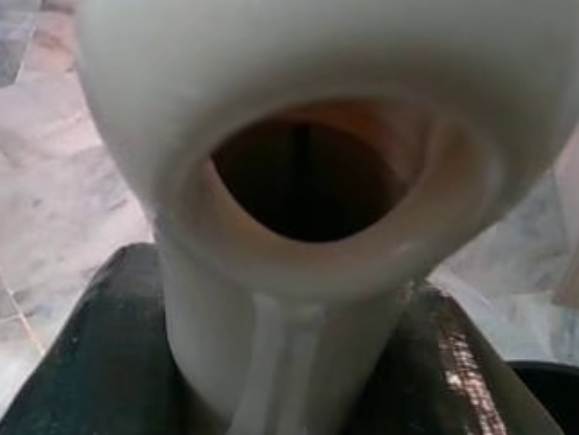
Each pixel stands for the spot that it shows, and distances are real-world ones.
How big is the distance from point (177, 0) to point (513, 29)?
3.1 cm

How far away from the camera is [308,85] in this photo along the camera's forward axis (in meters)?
0.073

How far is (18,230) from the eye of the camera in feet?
3.687

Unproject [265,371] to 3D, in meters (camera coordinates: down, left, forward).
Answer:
(0.014, 0.002, 0.067)

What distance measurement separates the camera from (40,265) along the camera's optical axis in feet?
3.505

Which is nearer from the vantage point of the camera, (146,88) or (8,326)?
(146,88)

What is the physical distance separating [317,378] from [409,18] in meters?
0.034

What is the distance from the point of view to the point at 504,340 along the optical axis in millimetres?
1013

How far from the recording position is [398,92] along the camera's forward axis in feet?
0.250

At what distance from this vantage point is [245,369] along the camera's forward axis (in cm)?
6.7

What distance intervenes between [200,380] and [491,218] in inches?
1.57

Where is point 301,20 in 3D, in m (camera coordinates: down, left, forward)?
(-0.018, -0.001, 0.067)

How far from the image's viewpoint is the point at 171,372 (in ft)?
0.230

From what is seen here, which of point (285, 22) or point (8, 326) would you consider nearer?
point (285, 22)

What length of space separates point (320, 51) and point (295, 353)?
0.091 feet

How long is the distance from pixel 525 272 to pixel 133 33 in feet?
3.654

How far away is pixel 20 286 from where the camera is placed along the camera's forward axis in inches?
40.66

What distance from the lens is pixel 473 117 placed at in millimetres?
79

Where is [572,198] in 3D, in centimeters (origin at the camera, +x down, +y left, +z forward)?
(-2.5, -38.6, 106.5)

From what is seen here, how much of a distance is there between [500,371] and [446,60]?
33 mm
